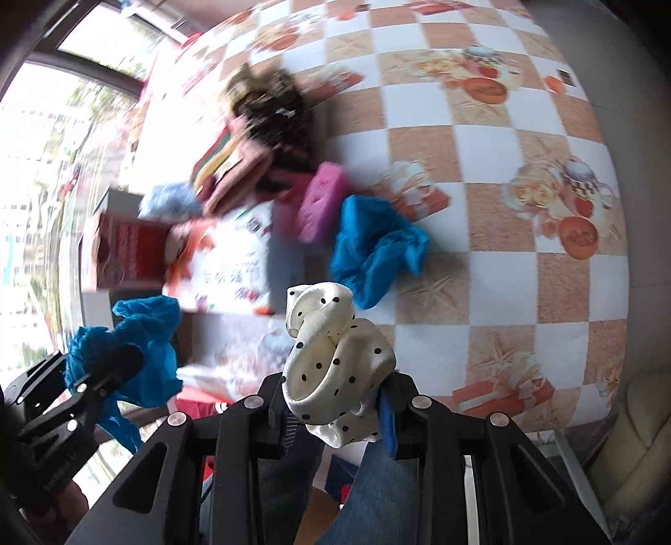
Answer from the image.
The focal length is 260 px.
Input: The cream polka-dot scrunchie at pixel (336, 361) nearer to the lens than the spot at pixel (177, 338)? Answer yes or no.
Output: Yes
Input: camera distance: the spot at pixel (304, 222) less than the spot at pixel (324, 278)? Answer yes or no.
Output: Yes
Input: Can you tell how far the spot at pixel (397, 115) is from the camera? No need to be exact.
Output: 0.21 meters
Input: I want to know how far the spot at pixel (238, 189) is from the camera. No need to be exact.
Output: 0.20 meters
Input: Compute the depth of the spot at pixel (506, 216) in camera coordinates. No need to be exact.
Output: 0.18 meters
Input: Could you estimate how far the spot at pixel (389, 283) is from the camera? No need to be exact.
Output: 0.19 meters
